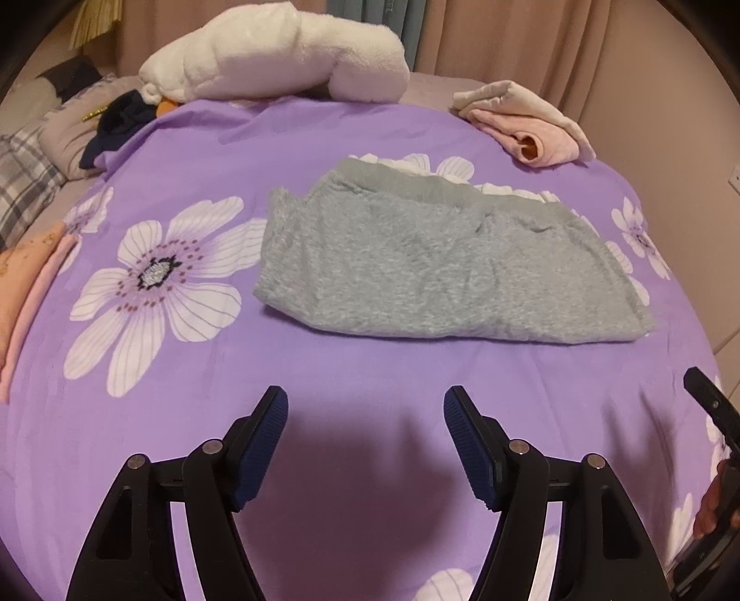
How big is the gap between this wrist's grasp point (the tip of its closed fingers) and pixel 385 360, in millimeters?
65

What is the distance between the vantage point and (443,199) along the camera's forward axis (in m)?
0.301

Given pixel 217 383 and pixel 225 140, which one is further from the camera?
pixel 225 140

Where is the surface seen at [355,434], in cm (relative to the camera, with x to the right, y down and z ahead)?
(-0.8, 7.3, 16.5)

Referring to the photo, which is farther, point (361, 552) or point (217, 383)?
point (217, 383)

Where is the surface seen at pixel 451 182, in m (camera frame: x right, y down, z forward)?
(0.101, -0.162, 0.309)

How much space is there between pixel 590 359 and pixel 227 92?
626mm

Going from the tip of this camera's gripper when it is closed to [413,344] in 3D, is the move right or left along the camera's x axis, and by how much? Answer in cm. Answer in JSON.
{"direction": "right", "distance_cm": 3.3}

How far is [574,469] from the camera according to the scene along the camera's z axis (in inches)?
2.46

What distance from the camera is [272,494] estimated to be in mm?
137

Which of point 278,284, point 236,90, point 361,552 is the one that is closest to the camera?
point 361,552

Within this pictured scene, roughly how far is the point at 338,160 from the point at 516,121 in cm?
34.0

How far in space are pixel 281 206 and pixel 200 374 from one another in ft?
0.554

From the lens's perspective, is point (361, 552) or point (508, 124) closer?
point (361, 552)

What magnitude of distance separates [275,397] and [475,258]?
0.203 meters

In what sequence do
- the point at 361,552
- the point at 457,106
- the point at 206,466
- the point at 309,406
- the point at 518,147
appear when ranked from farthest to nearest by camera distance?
the point at 457,106
the point at 518,147
the point at 309,406
the point at 361,552
the point at 206,466

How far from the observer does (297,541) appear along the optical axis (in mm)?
122

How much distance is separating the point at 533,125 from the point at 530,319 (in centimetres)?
41.6

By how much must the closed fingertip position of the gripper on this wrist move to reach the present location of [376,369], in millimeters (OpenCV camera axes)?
(6, 1, 59)

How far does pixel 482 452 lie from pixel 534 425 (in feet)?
0.451

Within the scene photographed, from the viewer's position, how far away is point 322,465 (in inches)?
5.99

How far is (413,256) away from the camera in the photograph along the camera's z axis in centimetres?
25.0

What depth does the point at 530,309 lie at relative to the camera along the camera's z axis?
209 mm

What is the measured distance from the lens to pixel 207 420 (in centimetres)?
15.7

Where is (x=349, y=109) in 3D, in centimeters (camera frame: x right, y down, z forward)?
(-3.1, -34.2, 38.0)

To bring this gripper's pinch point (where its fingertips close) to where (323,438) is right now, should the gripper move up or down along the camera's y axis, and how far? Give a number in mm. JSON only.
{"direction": "down", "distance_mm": 40}

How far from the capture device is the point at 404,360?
0.645 ft
